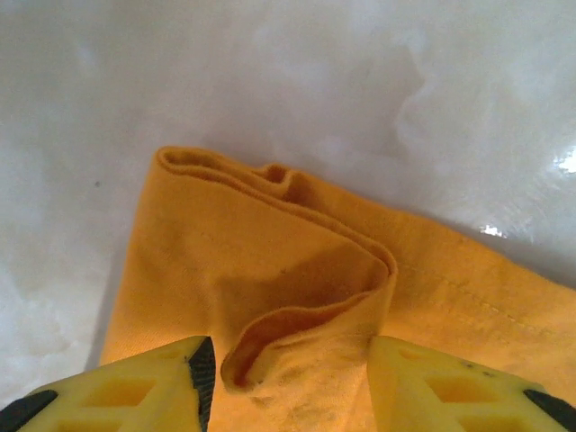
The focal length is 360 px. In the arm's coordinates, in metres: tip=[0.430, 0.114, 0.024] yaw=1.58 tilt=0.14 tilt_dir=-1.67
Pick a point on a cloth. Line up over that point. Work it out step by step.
Cloth: at (268, 260)
Where the gripper would land: (290, 353)
Error right in the image ≈ -0.006 m
Error up in the image ≈ 0.026 m
Image right, in the arm's axes = (cos(yaw), sin(yaw)) = (cos(1.58), sin(1.58)) = (-0.009, 1.000)
Image up, in the arm's axes = (-sin(yaw), cos(yaw)) = (-1.000, -0.009)
Move = error right × image right + error up × image up = -0.006 × (-0.009, 1.000) + 0.026 × (-1.000, -0.009) = (-0.026, -0.006) m
New position = tip + move = (0.430, 0.114) + (-0.026, -0.006) = (0.404, 0.108) m
Distance to move = √((-0.026)² + (-0.006)²) = 0.027 m
Lined up before the move (within 0.02 m)? 0.027 ≥ 0.02, so no
